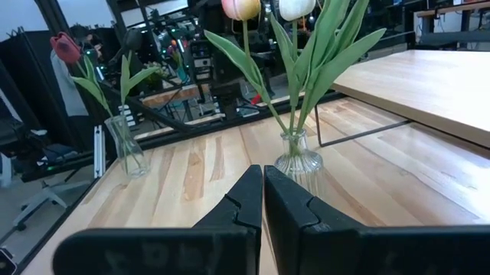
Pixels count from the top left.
How far should the jaws open to grab the small vase at (135, 166)?
(A) 1.7 cm
(B) 2.8 cm
(C) 1.1 cm
(D) 4.6 cm
Answer: (D)
Can u tell how long the small vase at (135, 166) is
(A) 14.9 cm
(B) 8.5 cm
Answer: (A)
What's the straight distance from the maroon tulip at (65, 46) over to the small vase at (135, 166)?
(A) 55.4 cm
(B) 7.6 cm
(C) 28.6 cm
(D) 14.8 cm
Answer: (C)
Estimate the camera's range to the maroon tulip at (65, 46).
(A) 39.2 cm
(B) 19.2 cm
Answer: (A)
